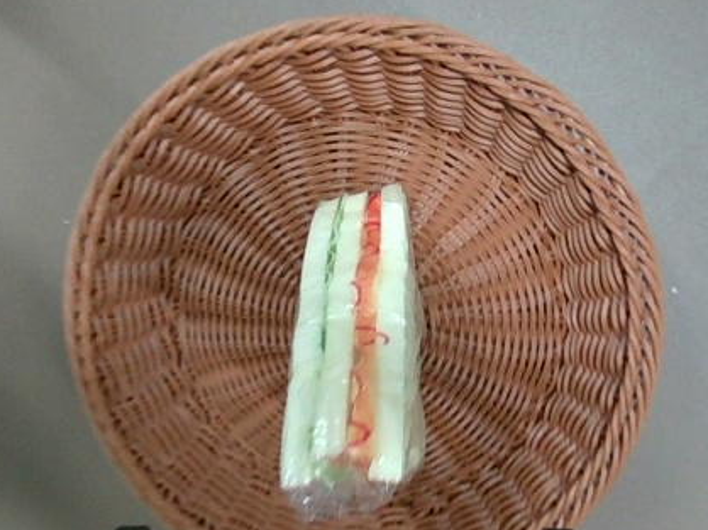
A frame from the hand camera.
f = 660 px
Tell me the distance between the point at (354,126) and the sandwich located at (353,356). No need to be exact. 13 cm
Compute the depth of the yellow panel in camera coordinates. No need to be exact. I don't see the yellow panel anywhere in the frame.
